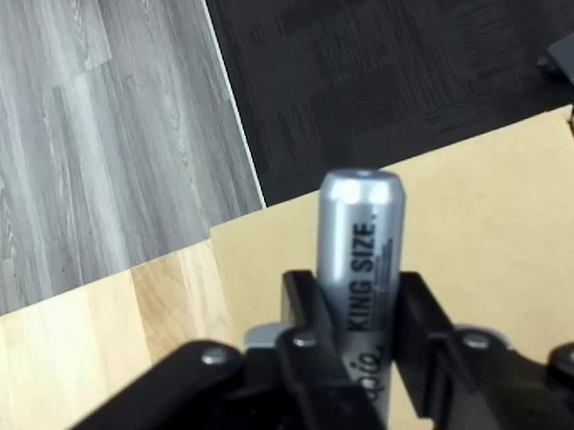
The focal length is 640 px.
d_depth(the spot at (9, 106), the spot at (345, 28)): 21.7 centimetres
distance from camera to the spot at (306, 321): 13.9 centimetres
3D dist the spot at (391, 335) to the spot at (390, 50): 130.9 centimetres
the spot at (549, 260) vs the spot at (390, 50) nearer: the spot at (549, 260)
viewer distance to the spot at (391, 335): 16.6 centimetres
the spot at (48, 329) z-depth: 50.1 centimetres
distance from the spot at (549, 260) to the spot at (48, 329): 37.3 centimetres
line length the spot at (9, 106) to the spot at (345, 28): 89.6 centimetres
